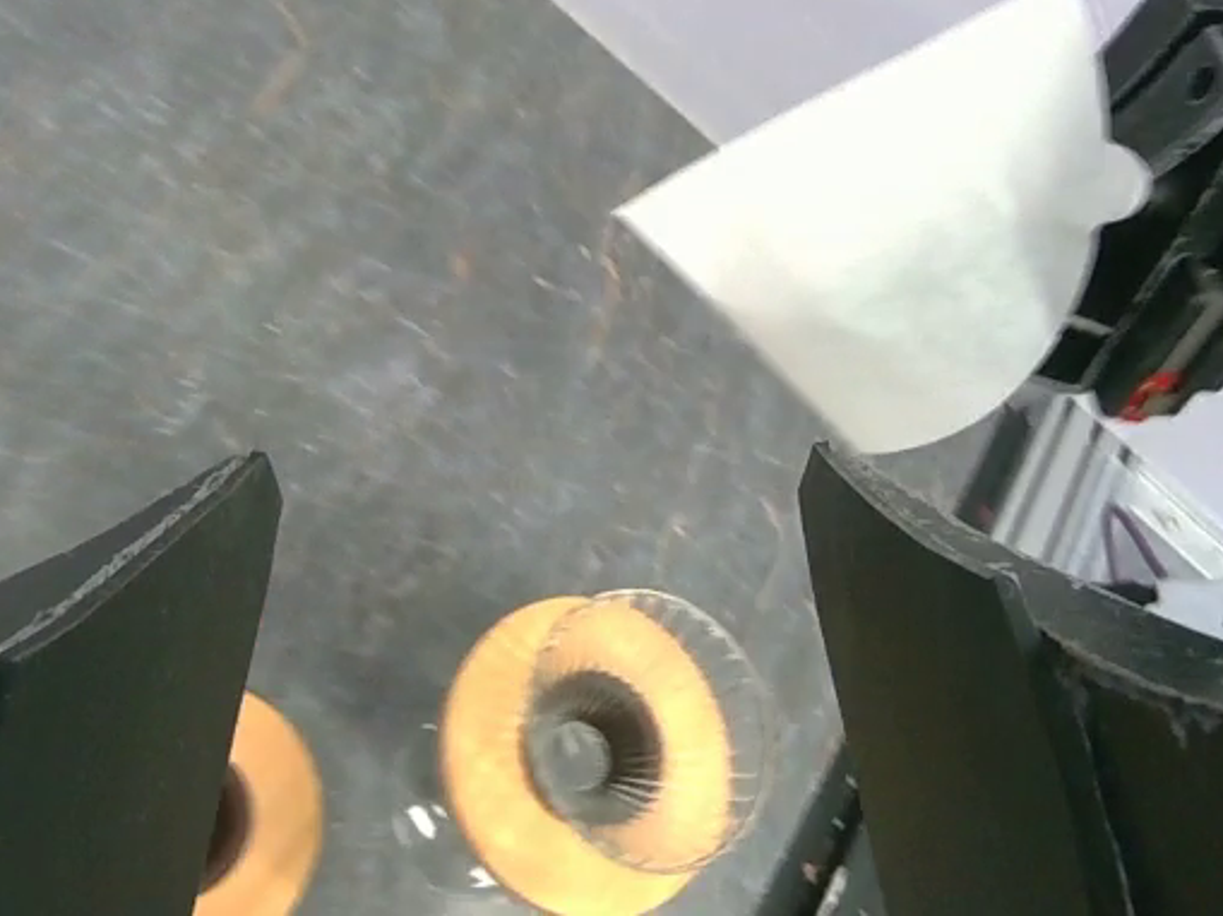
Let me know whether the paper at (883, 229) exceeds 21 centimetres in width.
No.
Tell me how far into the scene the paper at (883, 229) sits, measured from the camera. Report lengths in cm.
~26.0 centimetres.
